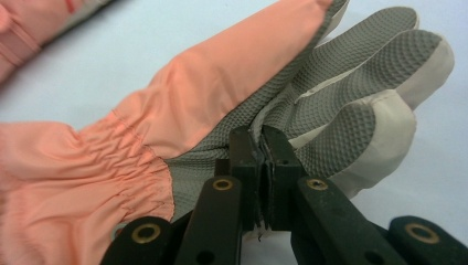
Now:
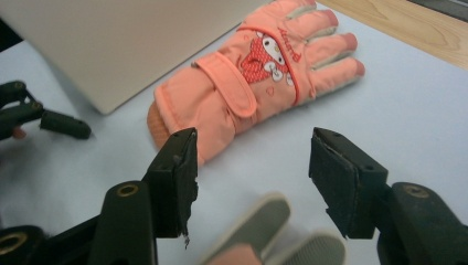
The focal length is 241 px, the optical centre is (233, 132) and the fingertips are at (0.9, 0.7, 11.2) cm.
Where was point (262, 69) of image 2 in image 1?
out of view
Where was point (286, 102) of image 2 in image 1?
[56, 8]
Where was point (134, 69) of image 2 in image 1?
out of view
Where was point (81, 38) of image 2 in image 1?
out of view
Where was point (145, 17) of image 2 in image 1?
out of view
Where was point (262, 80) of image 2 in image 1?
out of view
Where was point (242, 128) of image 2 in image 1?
[19, 56]
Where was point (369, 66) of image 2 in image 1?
out of view
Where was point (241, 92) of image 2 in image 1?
out of view
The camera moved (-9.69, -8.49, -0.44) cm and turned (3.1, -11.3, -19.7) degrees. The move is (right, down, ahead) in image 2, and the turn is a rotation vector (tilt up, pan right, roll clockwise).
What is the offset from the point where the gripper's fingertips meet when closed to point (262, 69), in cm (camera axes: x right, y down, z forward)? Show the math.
In image 1: out of view, so can't triangulate
Depth by eye: about 19.4 cm
Right of the camera = (x - centre x) * depth / focal length = (262 - 233) * 19.4 / 241 = 2.3 cm
Down from the camera = (y - centre y) * depth / focal length = (69 - 132) * 19.4 / 241 = -5.1 cm
From the fingertips = (right, down, depth) - fingertips = (2.3, -5.1, 19.4) - (0.9, 0.7, 11.2) = (1.4, -5.8, 8.2) cm
Between the fingers? no
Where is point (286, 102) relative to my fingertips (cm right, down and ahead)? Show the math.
In image 1: (56, 8)
Lens distortion: small
Without the rotation = (56, 8) rotated by (-3.1, 11.3, 19.7) degrees = (165, -4)
Shift in x = 165 - 286 = -121 px
Pixels from centre = 165 - 233 = -68 px
Depth = (focal length * move right - pixels from centre * move ahead) / shift = (241 * (-9.69) - (-68) * (-0.44)) / (-121) = (-2335.29 - 29.92) / (-121) = -2365.21 / (-121) = 19.5 cm
Right of the camera = (x - centre x) * depth / focal length = (286 - 233) * 19.5 / 241 = 4.3 cm
Down from the camera = (y - centre y) * depth / focal length = (102 - 132) * 19.5 / 241 = -2.4 cm
From the fingertips = (right, down, depth) - fingertips = (4.3, -2.4, 19.5) - (0.9, 0.7, 11.2) = (3.4, -3.1, 8.3) cm
Between the fingers? no
